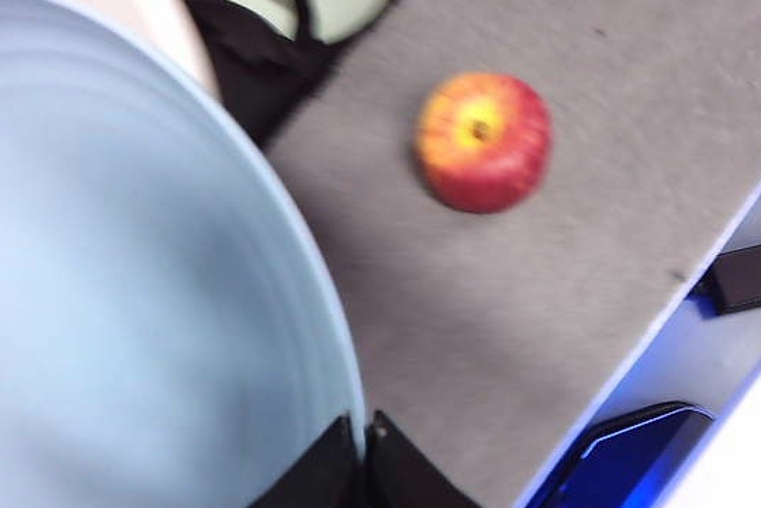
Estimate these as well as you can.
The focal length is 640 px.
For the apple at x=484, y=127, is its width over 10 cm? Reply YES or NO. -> NO
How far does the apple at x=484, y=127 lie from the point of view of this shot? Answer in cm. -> Approximately 33 cm
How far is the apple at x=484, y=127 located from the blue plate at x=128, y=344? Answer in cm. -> Approximately 22 cm
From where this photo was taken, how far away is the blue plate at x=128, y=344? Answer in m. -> Approximately 0.18 m
